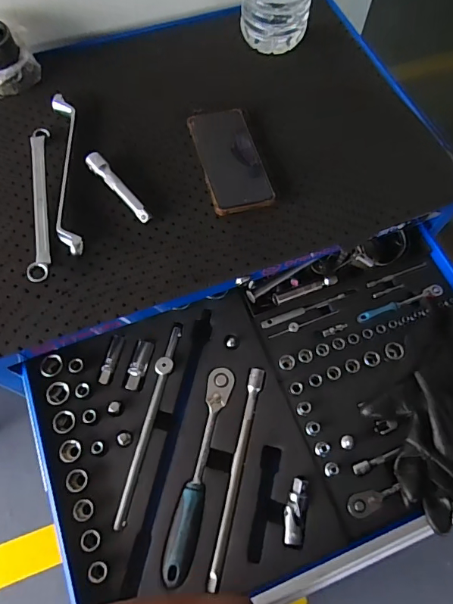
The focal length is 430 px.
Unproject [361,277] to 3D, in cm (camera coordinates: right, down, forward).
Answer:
(19.3, -3.5, 60.6)

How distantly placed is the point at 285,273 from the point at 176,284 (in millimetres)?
166

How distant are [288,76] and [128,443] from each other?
581 millimetres

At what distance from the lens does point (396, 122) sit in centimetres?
61.5

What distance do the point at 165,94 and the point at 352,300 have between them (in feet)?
1.31

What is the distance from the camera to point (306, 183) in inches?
22.52

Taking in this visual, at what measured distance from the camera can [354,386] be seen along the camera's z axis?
53.8 cm

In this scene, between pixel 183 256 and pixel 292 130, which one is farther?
pixel 292 130

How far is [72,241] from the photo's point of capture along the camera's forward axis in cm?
49.8

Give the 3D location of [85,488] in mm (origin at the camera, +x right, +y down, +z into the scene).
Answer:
(-158, 210, 479)

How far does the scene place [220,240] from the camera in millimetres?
531

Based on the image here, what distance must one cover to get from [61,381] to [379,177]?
49.0cm

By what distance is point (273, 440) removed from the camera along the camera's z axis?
51.4cm

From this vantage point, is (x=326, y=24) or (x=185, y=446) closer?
(x=185, y=446)

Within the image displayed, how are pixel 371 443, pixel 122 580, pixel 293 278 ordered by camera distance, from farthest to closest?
pixel 293 278, pixel 371 443, pixel 122 580

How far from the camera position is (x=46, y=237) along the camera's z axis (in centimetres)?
51.7

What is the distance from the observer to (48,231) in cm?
52.1

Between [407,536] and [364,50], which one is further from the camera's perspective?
[364,50]

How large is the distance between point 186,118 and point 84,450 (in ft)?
1.51

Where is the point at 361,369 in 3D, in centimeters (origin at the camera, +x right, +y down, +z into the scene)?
(17.3, 8.7, 54.4)

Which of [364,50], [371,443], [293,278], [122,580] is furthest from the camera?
[364,50]

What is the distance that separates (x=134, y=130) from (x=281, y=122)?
211mm

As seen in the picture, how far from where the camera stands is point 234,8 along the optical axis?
0.65 metres
